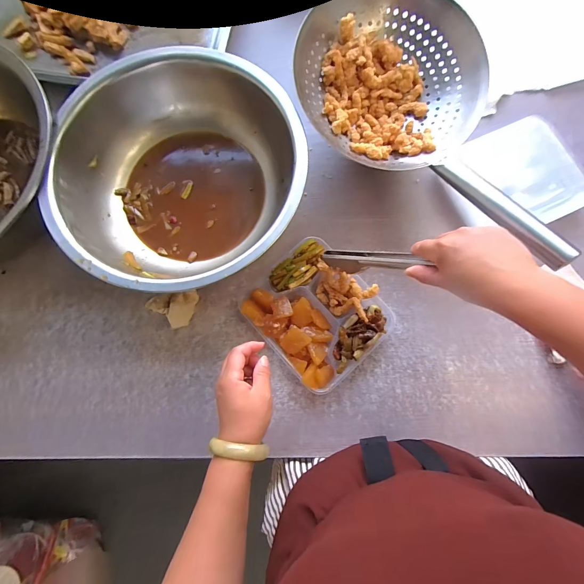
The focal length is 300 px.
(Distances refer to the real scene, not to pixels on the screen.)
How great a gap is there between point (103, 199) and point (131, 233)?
2.90 inches

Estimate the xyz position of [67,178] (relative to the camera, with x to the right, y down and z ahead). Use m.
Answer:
(-0.351, -0.178, 0.471)

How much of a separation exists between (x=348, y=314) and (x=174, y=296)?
28.9 cm

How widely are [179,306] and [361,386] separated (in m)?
0.327

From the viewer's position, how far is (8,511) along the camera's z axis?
961 millimetres

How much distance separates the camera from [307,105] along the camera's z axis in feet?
1.512

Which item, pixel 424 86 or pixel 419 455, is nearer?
pixel 419 455

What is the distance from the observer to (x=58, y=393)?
1.664 feet

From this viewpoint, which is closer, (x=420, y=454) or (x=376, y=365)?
(x=420, y=454)

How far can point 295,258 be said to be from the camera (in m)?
0.503

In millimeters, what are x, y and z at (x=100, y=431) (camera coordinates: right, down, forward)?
(-312, 228, 490)

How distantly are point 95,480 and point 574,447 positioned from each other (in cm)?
136.8

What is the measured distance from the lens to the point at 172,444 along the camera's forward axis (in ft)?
1.594

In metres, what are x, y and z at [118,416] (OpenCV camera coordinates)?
(-0.283, 0.204, 0.490)

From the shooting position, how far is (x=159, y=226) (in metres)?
0.543

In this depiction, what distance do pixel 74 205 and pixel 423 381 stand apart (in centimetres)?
62.7

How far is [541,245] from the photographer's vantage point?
36.2 cm

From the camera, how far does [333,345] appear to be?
479 millimetres

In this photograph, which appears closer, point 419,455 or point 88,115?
point 419,455

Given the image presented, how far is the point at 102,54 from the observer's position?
0.640 meters

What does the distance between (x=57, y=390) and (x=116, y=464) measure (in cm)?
81.0
